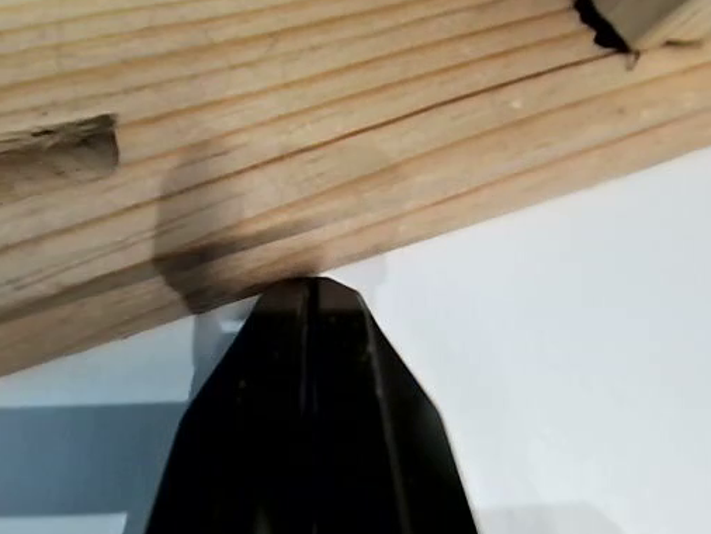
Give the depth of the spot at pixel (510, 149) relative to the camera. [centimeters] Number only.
10.3

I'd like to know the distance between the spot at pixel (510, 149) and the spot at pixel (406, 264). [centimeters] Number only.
3.6

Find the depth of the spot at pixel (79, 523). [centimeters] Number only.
7.5

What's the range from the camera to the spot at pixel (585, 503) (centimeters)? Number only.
8.7

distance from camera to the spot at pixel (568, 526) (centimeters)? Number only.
8.5

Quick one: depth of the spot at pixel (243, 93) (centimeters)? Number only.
9.8

